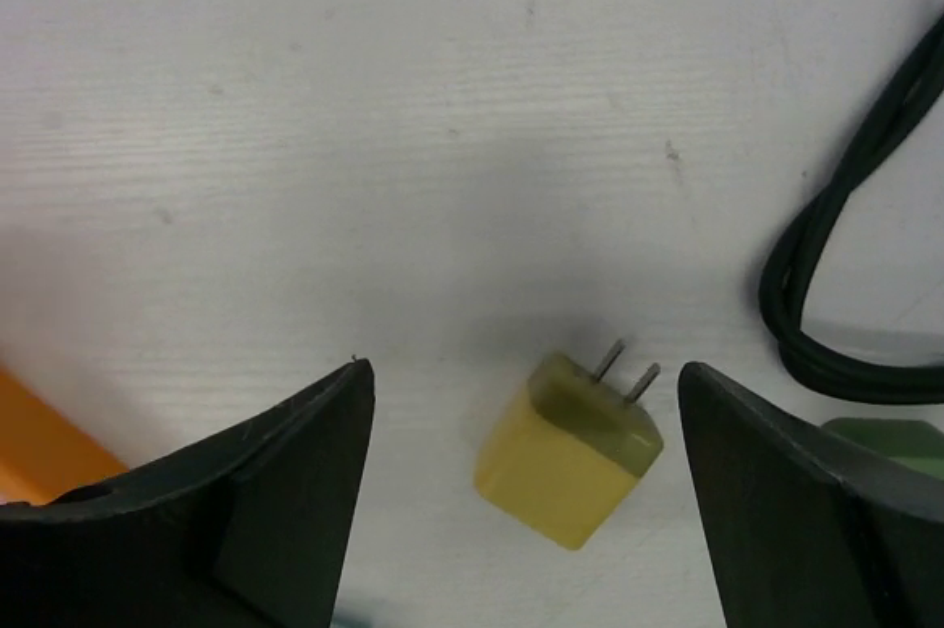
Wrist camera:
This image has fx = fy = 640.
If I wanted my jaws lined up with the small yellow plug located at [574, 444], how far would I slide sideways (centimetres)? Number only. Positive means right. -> 1.3
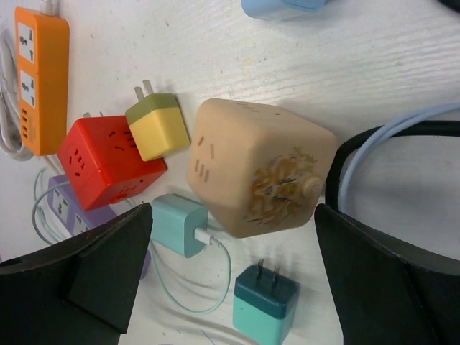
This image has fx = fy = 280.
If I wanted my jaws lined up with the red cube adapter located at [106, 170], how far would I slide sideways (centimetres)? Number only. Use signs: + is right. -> -9.6
